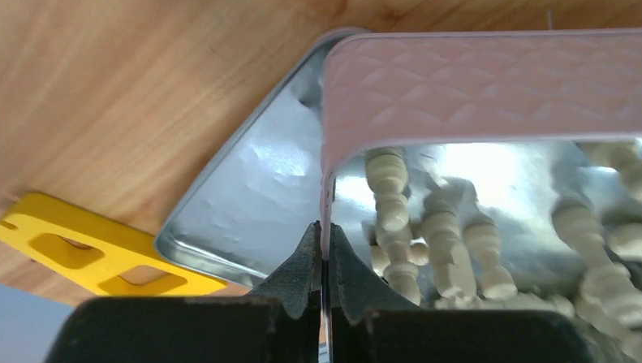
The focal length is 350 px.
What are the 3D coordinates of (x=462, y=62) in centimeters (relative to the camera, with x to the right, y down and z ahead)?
(4.3, -3.7, 10.7)

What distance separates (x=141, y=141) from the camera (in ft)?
0.573

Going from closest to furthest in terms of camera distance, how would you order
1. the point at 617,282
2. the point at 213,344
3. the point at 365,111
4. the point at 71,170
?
the point at 213,344
the point at 365,111
the point at 617,282
the point at 71,170

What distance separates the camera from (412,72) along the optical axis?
0.346ft

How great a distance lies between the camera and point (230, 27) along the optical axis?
0.136 metres

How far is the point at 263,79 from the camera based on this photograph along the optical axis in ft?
0.497

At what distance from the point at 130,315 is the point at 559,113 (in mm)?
106

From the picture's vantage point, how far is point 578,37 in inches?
4.34

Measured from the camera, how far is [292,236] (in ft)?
0.757

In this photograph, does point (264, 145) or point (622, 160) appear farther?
point (264, 145)

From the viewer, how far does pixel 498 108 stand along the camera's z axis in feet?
0.310

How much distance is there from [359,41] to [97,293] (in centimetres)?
25.3

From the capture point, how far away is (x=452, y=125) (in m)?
0.092

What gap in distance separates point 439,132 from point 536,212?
0.118m

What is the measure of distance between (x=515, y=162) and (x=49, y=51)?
19.9 cm

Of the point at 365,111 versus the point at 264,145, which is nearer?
the point at 365,111

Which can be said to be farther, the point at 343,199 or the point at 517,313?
the point at 343,199

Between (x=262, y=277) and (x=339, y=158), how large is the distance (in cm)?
19.4

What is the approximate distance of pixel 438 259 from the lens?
163 millimetres

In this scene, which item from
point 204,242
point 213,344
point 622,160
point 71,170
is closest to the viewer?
point 213,344

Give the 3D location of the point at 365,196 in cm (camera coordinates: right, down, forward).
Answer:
(2.2, 0.7, 16.8)

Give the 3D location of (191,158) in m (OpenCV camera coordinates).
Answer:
(-0.067, -0.012, 0.183)

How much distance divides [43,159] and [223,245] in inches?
4.30
